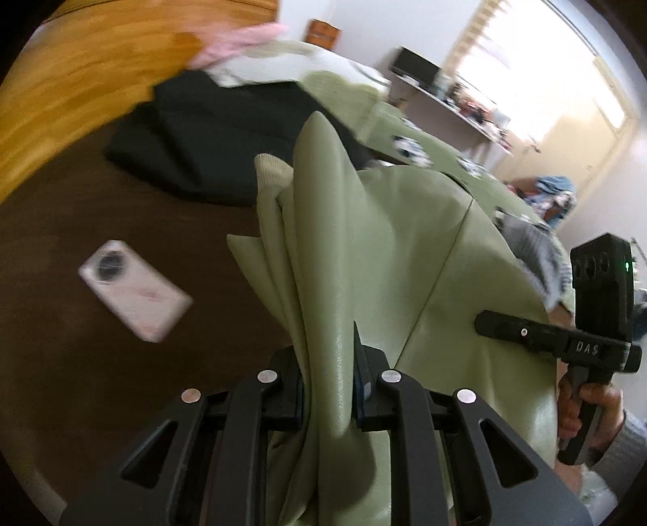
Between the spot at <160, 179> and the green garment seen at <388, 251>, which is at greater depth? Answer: the spot at <160, 179>
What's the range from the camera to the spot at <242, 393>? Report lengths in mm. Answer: ~67 mm
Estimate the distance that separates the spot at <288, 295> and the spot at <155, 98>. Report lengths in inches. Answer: ~21.6 in
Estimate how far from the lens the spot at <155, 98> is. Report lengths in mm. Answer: ~333 mm
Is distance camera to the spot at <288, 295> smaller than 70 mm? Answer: no
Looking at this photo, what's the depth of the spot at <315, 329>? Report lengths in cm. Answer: ~8.1 cm
